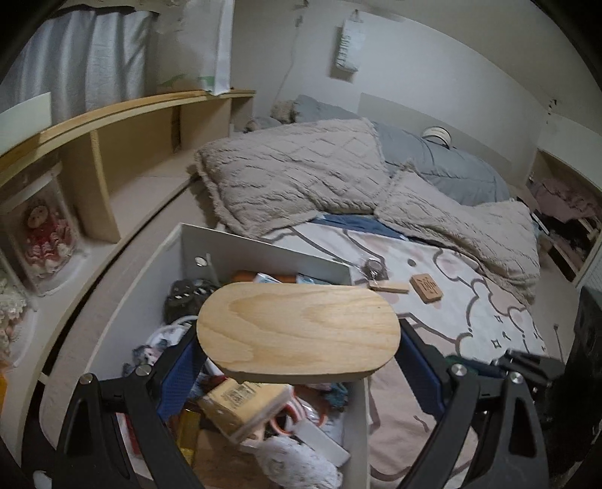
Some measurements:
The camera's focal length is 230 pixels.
Depth of the point at (151, 294) from the viewer?
25.3 cm.
what is distance of the point at (242, 301) to the camera
10.1 cm.
Compare the point at (246, 85) with the point at (162, 368): which one is closer to the camera?
The point at (162, 368).
Distance, the point at (162, 368) to the point at (160, 179)?
75.9 cm.
How much farther than the point at (191, 360) is the point at (160, 179) from the camera?
54.9 cm.
What is the depth value of the point at (335, 170)?
67.7 cm.
Calculate the distance from the point at (335, 170) to the point at (151, 294).
61.3 cm.
